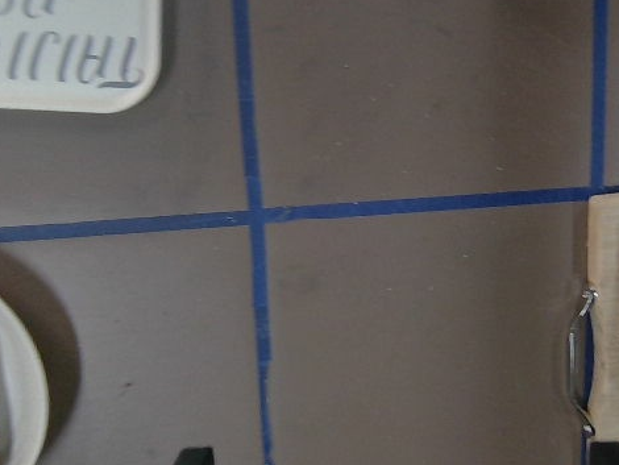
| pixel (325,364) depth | 43.0 centimetres |
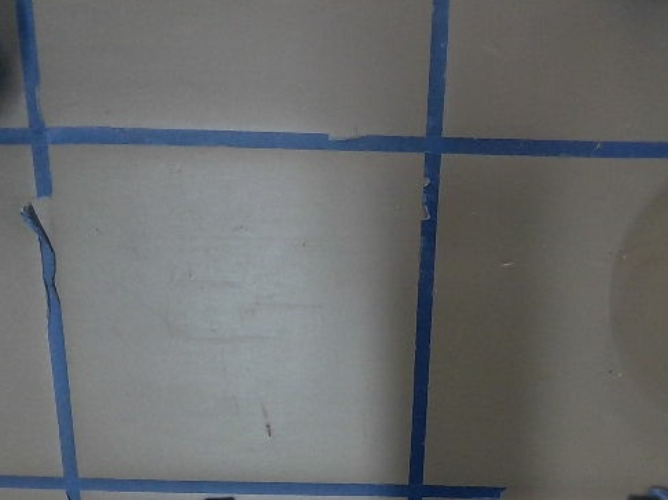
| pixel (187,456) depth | 44.2 centimetres |
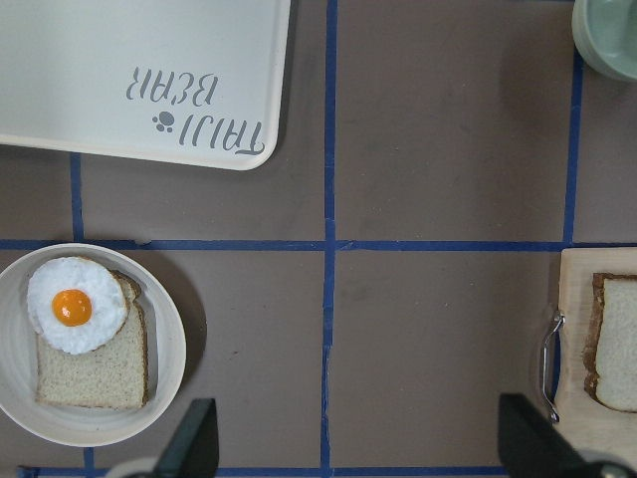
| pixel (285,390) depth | 47.3 centimetres |
